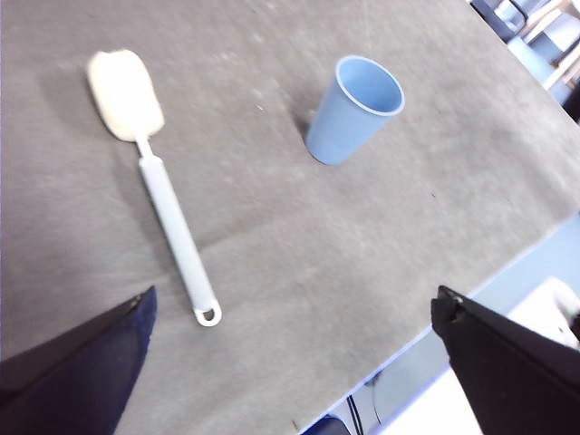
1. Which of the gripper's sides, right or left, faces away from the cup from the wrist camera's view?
left
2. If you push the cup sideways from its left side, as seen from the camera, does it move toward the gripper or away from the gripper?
away from the gripper
